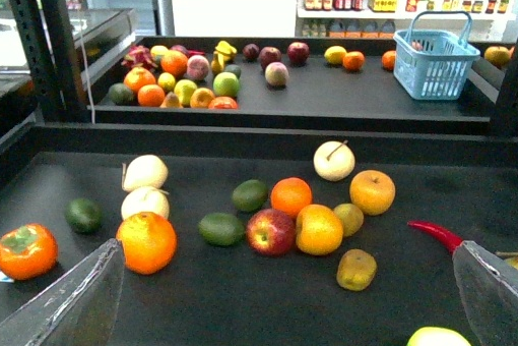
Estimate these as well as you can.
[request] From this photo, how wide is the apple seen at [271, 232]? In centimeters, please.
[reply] Around 8.3cm across.
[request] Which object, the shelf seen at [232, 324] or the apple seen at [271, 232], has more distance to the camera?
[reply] That would be the apple.
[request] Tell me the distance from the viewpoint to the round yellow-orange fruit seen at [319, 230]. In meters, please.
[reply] The round yellow-orange fruit seen at [319, 230] sits about 0.676m away.
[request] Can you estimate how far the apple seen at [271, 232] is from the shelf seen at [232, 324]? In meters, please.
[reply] Somewhere around 0.161m.
